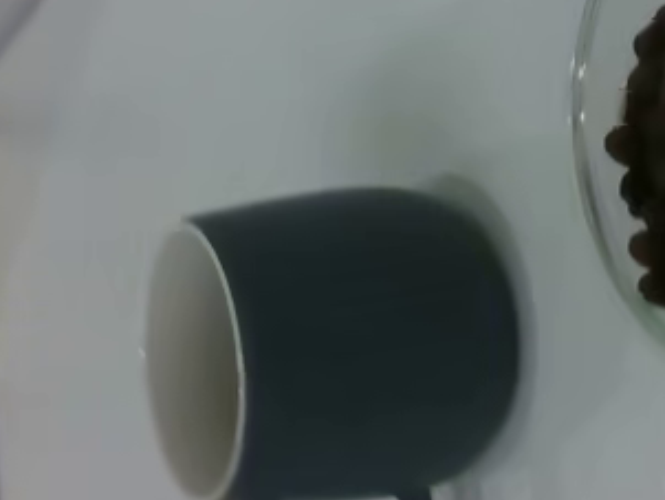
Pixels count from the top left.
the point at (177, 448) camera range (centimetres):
40
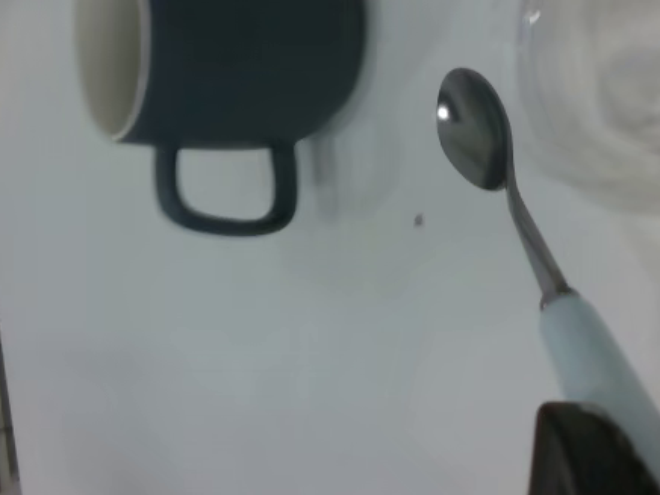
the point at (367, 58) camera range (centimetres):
34
